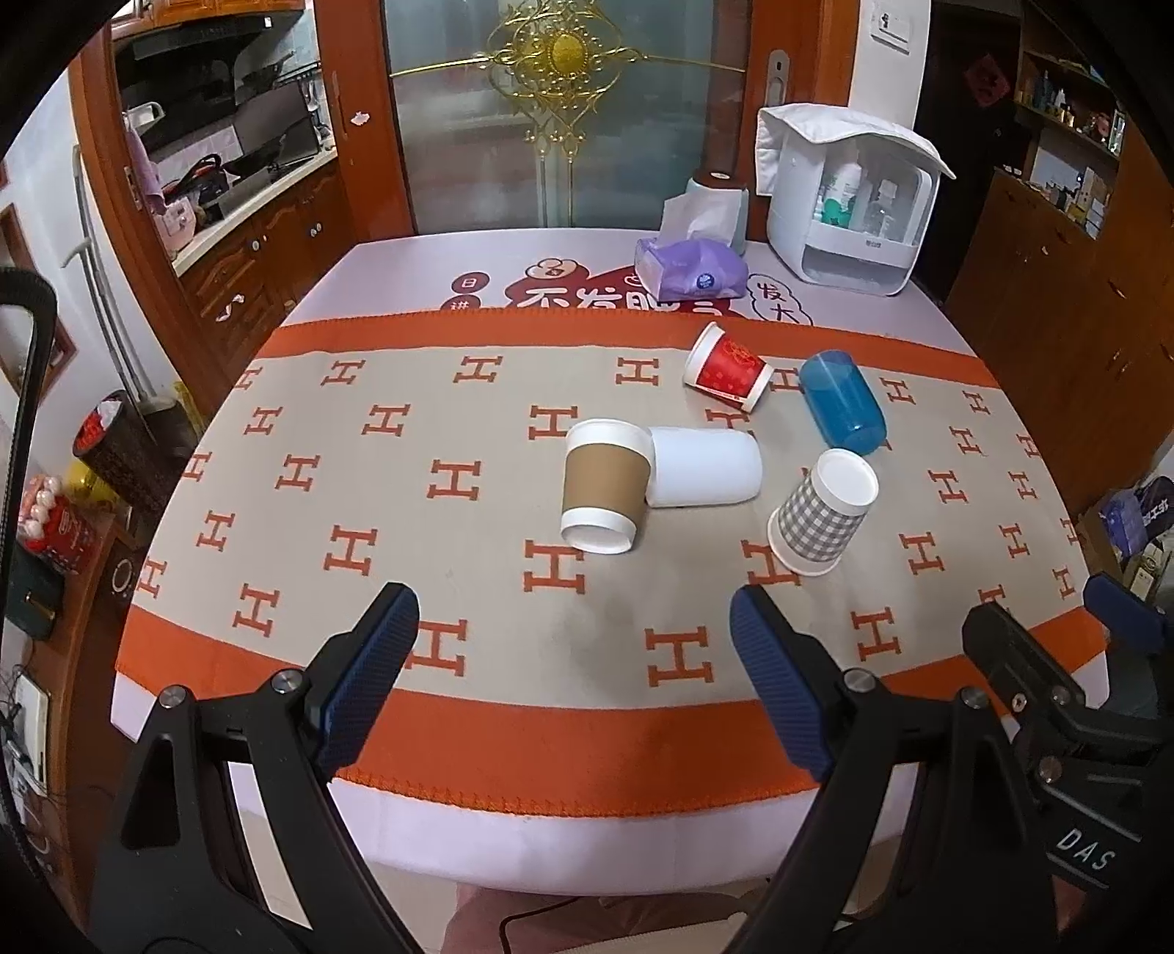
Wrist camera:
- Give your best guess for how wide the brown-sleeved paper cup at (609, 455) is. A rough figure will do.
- About 6 cm.
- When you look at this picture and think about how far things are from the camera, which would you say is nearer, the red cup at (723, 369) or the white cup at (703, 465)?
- The white cup.
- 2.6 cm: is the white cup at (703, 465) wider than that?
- Yes.
